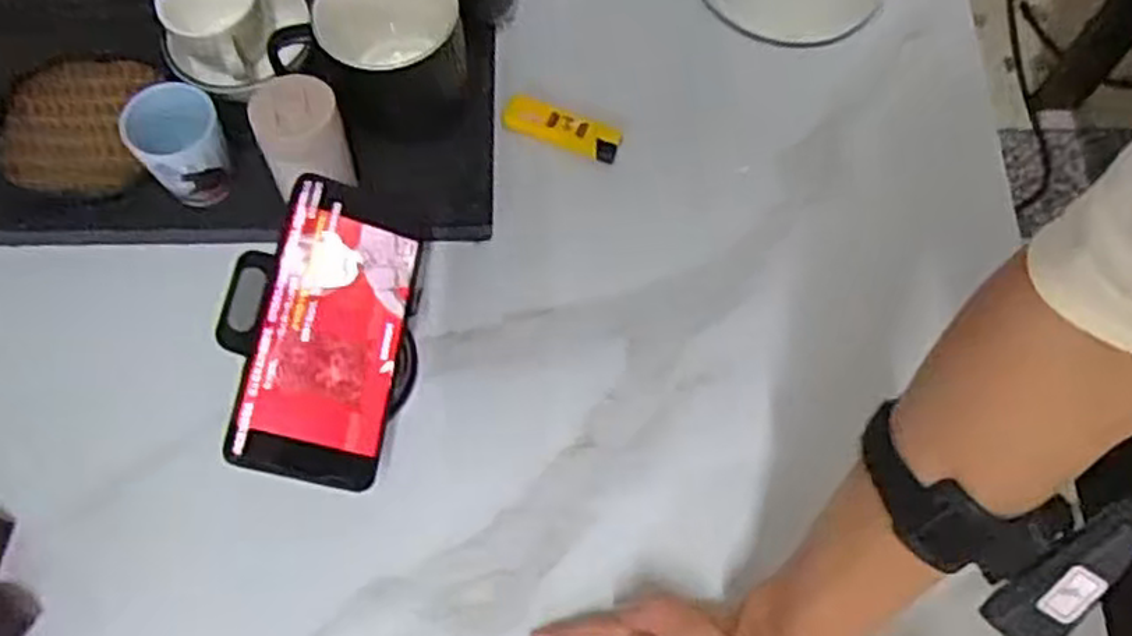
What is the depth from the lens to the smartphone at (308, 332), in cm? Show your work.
Opposite edges: (320, 176), (320, 485)
Real span across the line of sight: about 16.5 cm
Apparent span = 485 - 176 = 309 px
Focal length: about 950 px
Depth = focal length * real span / apparent span = 950 * 16.5 / 309 = 50.7 cm
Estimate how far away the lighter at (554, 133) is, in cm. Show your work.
Opposite edges: (503, 108), (618, 149)
Real span across the line of sight: about 8.4 cm
Apparent span = sqrt((618 - 503)^2 + (149 - 108)^2) = 122 px
Depth = focal length * real span / apparent span = 950 * 8.4 / 122 = 65.4 cm
